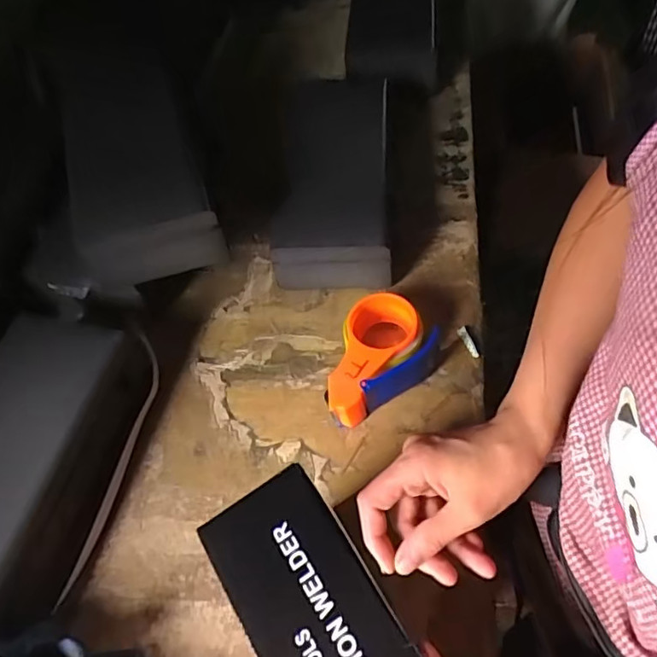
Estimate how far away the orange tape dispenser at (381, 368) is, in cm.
63.4
